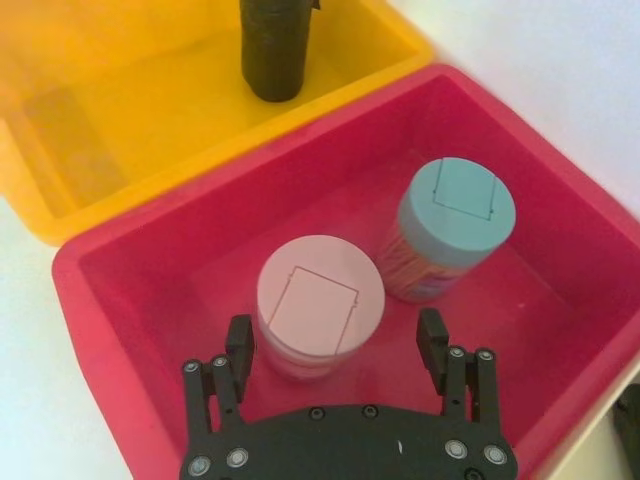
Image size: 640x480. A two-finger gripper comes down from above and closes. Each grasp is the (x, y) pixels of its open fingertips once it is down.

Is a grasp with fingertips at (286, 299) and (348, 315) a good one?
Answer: No

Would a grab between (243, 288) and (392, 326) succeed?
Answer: Yes

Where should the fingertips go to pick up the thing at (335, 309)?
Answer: [[240, 290], [392, 335]]

